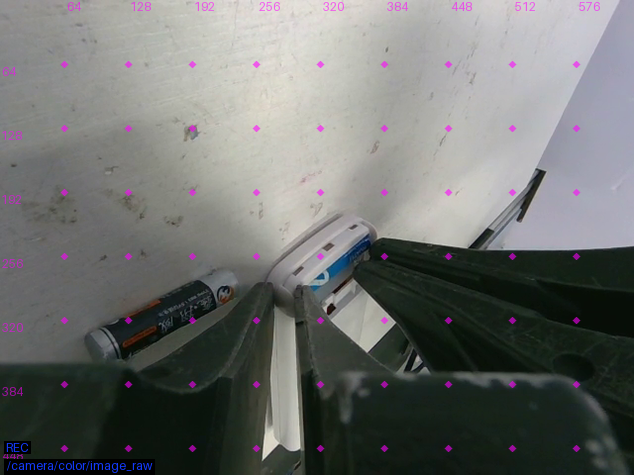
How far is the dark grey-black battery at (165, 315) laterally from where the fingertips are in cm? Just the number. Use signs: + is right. -2.9
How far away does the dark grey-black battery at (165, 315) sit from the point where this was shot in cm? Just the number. 11.0
